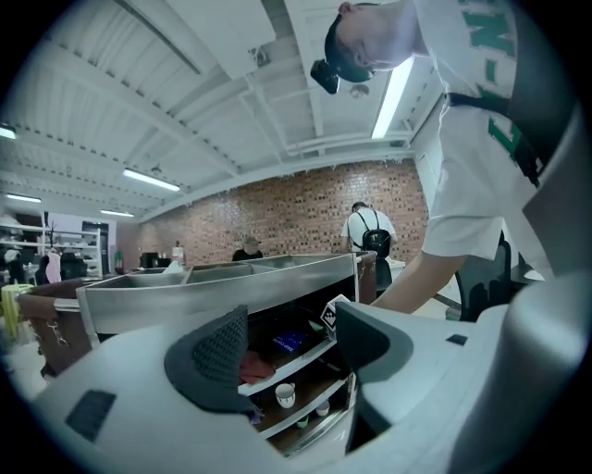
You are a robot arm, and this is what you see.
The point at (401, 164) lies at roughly 2093mm from the camera.
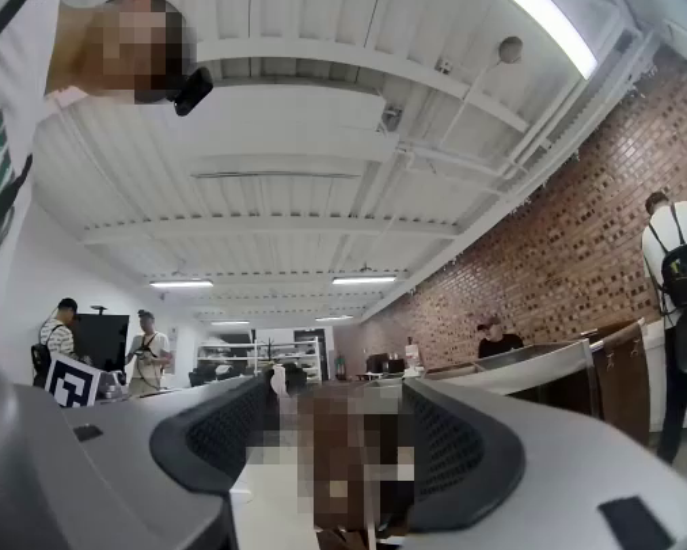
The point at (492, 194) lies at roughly 2410mm from the camera.
